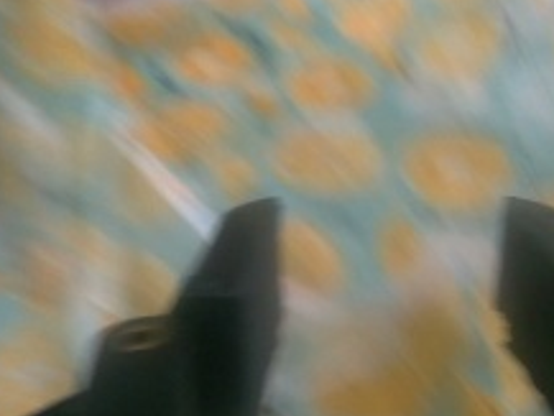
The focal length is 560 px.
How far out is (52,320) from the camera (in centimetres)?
22.3

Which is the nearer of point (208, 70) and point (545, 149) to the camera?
point (545, 149)

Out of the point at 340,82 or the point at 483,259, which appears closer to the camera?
the point at 483,259

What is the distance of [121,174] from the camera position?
0.851ft

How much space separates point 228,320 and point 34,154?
8.85 inches

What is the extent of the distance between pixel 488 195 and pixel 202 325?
19.3 centimetres

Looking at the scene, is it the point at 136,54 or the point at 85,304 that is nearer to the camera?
the point at 85,304

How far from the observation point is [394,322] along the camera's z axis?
201mm

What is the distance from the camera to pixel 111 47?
1.074 ft

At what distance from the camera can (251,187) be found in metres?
0.248

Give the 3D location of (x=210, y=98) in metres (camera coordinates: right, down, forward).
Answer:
(-0.033, -0.056, 0.290)

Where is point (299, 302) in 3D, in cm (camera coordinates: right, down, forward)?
(0.9, 3.6, 21.0)

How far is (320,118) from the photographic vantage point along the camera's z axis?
26.9cm

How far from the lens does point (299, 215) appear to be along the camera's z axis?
0.235 metres

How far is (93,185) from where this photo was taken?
25.7cm

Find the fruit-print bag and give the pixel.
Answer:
(376, 162)

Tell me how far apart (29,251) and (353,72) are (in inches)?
6.85

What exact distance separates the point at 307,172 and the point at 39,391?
13.4 cm
